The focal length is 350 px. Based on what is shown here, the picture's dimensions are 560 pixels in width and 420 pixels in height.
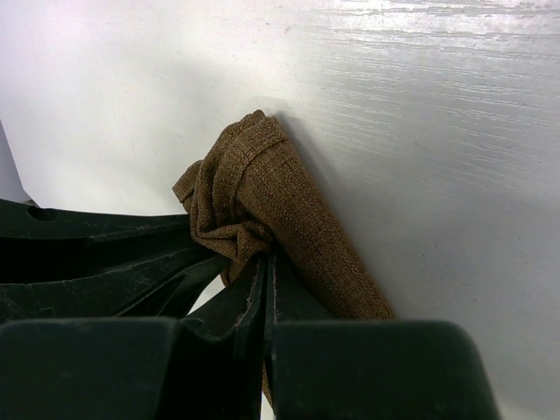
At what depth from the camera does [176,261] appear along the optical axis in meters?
0.138

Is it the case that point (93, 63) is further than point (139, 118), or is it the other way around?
point (93, 63)

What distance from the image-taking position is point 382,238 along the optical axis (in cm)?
12.0

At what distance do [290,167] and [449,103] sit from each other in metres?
0.054

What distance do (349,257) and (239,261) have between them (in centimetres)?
4.2

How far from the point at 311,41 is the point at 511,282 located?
3.74 inches

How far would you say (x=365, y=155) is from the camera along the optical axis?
0.373 ft

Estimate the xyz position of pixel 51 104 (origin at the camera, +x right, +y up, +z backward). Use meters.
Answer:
(-0.224, 0.105, -0.333)

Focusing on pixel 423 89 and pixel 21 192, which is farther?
pixel 21 192

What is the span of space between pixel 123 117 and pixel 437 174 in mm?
208

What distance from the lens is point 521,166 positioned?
8.5 centimetres

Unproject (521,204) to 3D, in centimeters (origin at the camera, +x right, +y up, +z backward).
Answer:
(6.1, 0.2, -8.7)

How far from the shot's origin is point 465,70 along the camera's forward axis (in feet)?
0.284

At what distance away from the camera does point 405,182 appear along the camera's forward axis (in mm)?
107

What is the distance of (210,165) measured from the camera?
0.447 ft

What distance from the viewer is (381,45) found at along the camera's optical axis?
3.89 inches

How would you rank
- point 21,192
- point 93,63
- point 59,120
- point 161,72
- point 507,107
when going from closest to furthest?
point 507,107
point 161,72
point 93,63
point 59,120
point 21,192

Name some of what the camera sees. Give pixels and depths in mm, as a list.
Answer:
- napkin (290, 200): 121 mm
